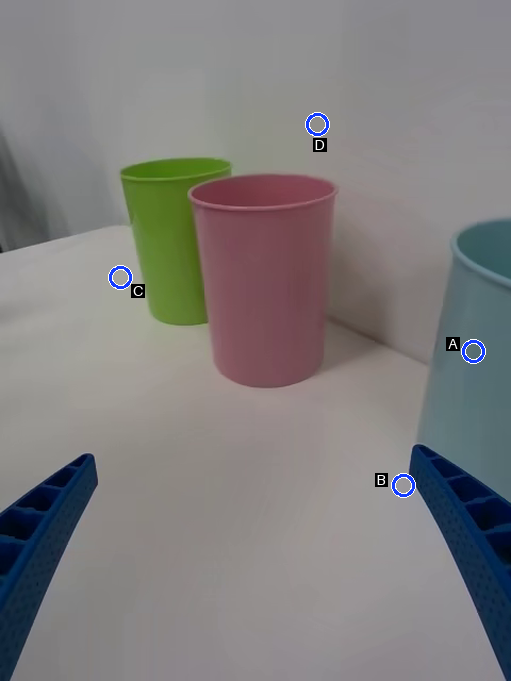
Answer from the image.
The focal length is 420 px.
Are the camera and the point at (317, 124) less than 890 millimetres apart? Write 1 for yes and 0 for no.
1

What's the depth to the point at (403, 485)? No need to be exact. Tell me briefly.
The scene depth at the point at (403, 485) is 390 millimetres.

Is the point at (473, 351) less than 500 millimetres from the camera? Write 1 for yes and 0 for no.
1

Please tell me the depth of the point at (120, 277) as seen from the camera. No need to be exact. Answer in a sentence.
The estimated depth of the point at (120, 277) from the camera is 831 millimetres.

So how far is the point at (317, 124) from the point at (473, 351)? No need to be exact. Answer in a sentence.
distance from the point at (317, 124) to the point at (473, 351) is roughly 383 millimetres

